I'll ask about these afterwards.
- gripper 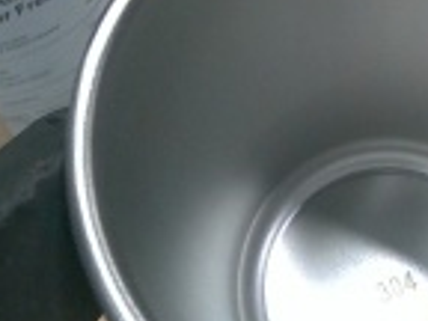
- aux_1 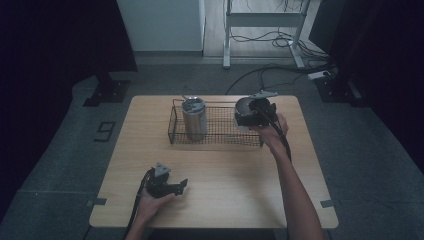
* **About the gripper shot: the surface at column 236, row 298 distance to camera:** 106 millimetres
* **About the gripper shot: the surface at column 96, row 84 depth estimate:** 75 millimetres
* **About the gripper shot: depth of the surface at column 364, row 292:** 112 millimetres
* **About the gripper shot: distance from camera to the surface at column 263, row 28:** 95 millimetres
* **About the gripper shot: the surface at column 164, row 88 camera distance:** 88 millimetres
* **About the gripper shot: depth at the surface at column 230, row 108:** 99 millimetres
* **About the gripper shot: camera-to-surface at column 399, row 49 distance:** 101 millimetres
